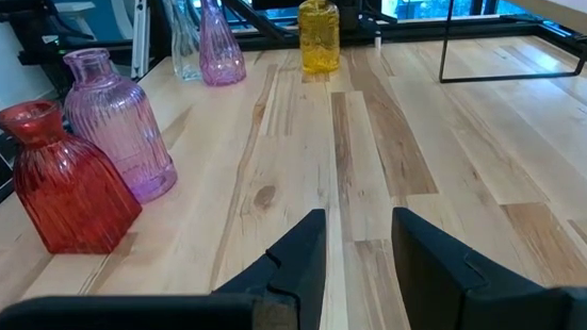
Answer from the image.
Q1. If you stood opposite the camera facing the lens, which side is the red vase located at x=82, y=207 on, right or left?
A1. right

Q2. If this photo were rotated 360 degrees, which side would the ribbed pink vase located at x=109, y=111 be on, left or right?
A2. left

